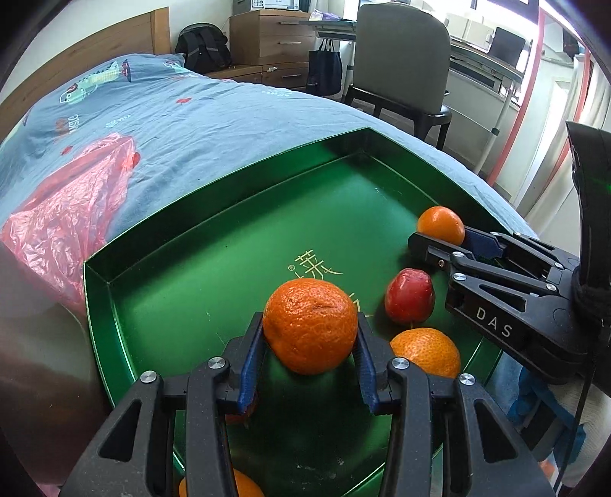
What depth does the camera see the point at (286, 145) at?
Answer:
Looks like 0.24 meters.
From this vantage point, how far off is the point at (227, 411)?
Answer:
Close to 0.06 meters.
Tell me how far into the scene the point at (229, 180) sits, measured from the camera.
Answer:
That's 0.17 meters.
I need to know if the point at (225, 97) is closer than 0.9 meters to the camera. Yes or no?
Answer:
Yes
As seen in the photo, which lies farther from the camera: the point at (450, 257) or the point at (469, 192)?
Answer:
I think the point at (469, 192).
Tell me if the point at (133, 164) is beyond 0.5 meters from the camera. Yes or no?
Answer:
No
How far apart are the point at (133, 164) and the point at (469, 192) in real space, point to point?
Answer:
I get 0.42 meters.
